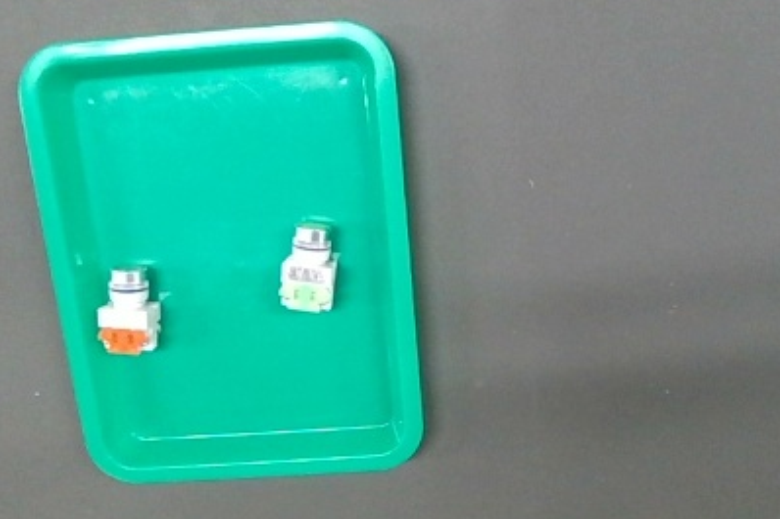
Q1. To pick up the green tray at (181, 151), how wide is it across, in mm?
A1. around 266 mm

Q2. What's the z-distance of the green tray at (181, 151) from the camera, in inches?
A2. around 22.2 in

